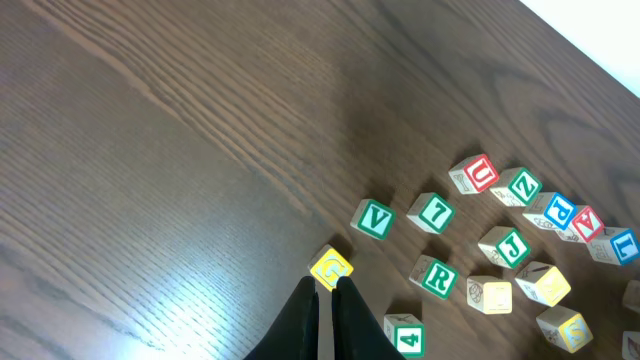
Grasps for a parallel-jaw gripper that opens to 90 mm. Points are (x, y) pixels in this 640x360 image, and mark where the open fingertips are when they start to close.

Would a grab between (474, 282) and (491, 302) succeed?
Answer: No

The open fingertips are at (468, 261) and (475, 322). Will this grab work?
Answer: Yes

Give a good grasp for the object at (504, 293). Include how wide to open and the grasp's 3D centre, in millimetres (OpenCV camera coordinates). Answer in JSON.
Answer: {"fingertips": [[463, 267], [502, 316]], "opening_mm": 67, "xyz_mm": [167, 117, 337]}

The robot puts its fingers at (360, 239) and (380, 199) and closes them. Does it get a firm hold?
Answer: Yes

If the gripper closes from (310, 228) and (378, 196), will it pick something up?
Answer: No

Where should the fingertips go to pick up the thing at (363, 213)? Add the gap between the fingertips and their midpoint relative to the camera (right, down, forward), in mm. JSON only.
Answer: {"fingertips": [[346, 205], [392, 231]], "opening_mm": 54, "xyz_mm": [47, 38, 328]}

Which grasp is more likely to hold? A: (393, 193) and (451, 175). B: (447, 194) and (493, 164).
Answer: B

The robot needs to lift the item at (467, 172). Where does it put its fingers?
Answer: [[451, 208], [481, 142]]

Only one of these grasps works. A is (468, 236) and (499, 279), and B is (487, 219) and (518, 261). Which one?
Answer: B

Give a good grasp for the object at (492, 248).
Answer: [[481, 268], [502, 217]]

